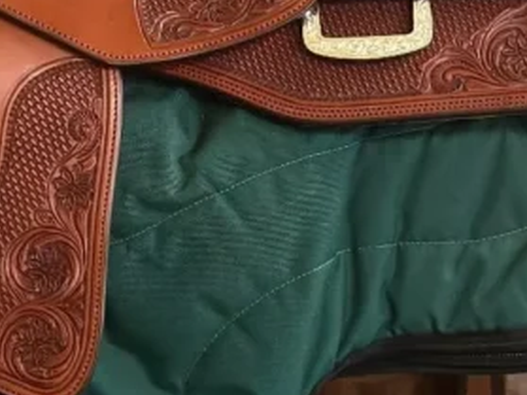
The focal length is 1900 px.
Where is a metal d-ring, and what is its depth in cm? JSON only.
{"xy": [371, 40], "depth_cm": 139.0}
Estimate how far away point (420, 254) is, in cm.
143.7
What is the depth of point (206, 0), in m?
1.387
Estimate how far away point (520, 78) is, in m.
1.387
